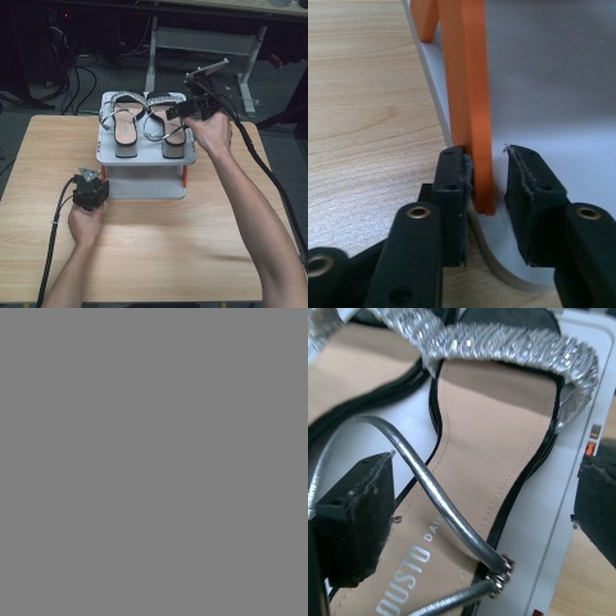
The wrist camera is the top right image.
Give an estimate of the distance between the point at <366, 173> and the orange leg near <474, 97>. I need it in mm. roughly 67 millimeters
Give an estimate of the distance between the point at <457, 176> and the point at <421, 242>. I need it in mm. roughly 22 millimeters
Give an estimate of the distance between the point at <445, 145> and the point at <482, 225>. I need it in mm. roughly 55 millimeters
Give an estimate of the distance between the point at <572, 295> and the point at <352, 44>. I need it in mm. roughly 175 millimeters
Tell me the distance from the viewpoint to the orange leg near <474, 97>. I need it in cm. Its depth is about 7.6 centimeters.
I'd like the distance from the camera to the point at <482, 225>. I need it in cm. Somewhere near 8.7 centimeters.
